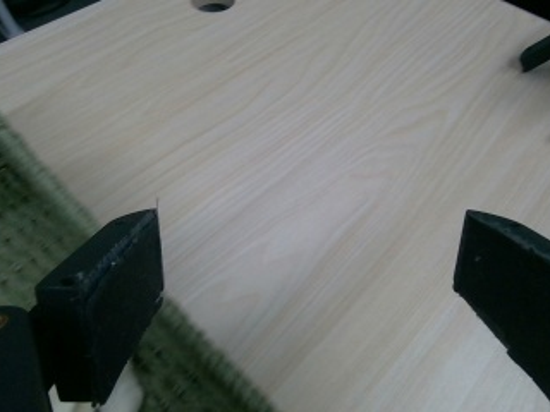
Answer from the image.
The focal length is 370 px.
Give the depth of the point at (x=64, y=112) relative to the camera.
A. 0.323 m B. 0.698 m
A
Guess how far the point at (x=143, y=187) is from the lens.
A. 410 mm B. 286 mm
B
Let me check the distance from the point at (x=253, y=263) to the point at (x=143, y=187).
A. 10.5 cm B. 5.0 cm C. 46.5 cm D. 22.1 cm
A
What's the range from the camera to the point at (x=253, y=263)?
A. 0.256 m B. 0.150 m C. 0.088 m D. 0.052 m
A
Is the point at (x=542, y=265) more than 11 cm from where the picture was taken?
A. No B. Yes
A
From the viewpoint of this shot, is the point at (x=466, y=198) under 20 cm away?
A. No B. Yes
A
